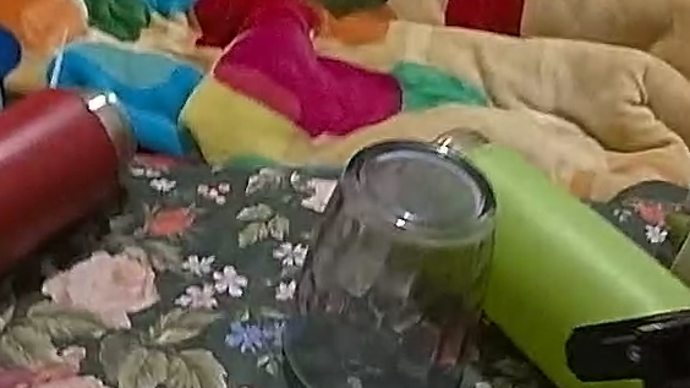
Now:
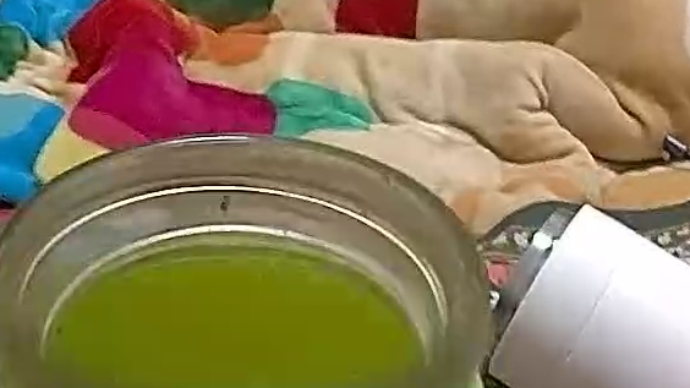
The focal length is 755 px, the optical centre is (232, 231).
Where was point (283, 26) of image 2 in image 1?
[397, 17]
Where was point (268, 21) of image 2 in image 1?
[383, 12]
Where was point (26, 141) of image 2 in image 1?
[166, 94]
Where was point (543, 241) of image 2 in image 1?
out of view
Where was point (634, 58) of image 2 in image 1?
out of view
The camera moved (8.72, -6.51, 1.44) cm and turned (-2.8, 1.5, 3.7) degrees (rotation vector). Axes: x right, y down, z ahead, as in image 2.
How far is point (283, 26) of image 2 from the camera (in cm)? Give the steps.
Match in image 1: (397, 17)
Lens distortion: too large to triangulate
Estimated depth: about 73.1 cm
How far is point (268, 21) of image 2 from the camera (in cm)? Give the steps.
Match in image 1: (383, 12)
Lens distortion: too large to triangulate
Estimated depth: about 72.9 cm
